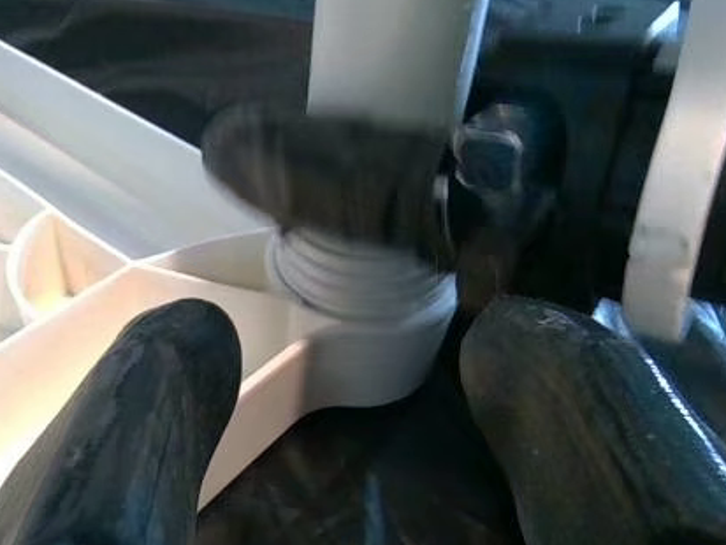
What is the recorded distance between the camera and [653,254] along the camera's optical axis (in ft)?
0.388

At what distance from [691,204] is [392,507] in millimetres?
91

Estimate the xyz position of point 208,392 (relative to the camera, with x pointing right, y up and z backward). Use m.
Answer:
(-0.018, -0.014, -0.082)

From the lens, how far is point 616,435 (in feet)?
0.219

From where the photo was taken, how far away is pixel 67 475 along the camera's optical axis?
58mm

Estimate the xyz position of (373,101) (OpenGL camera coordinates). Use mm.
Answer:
(2, 33, -140)

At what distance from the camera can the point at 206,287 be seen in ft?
0.553

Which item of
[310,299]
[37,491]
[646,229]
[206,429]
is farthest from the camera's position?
[310,299]

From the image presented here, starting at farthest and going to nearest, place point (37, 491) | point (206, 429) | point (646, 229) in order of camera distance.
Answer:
point (646, 229)
point (206, 429)
point (37, 491)

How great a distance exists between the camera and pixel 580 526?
7.1 cm

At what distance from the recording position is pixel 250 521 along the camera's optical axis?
0.155 m

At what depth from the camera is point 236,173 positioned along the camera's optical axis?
0.156 meters

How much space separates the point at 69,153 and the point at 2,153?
2.4cm

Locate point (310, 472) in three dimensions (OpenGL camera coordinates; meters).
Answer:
(-0.013, -0.047, -0.167)

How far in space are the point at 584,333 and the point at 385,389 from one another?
0.101 meters

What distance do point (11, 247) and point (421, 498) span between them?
0.114 m

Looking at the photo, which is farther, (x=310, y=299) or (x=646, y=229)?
(x=310, y=299)

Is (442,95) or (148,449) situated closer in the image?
(148,449)

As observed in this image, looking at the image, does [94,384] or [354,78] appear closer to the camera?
[94,384]

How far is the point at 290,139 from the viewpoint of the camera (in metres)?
0.145

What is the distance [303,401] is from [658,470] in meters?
0.115

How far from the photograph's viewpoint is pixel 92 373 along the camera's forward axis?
0.242 ft
